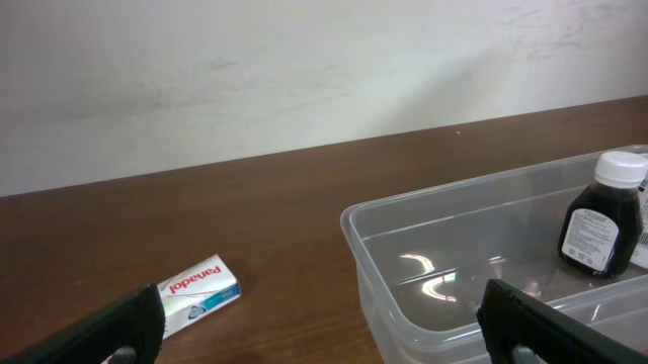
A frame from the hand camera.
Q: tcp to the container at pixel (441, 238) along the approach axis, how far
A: Roughly 17.6 cm.
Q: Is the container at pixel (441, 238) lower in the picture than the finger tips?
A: No.
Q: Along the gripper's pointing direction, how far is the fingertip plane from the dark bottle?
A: Approximately 16.2 cm.
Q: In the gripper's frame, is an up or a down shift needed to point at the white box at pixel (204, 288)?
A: Go down.
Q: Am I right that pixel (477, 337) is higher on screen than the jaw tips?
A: No.
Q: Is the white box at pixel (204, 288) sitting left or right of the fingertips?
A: That's left.
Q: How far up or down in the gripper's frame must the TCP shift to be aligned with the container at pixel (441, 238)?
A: You'd move 10.5 cm down.
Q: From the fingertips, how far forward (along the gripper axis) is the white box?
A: The white box is 15.5 cm ahead.
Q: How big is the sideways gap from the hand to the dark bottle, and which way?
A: My estimate is 23.6 cm to the right.
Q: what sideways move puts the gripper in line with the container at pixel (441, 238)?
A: Roughly 10.7 cm to the right.
